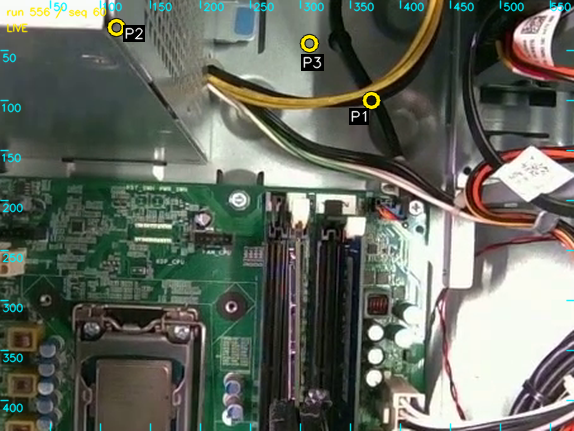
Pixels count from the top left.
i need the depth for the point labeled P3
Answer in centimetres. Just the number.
21.8
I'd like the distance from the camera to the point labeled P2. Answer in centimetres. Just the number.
6.5
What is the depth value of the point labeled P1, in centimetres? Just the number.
17.3
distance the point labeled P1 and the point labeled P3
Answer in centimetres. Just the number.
6.0
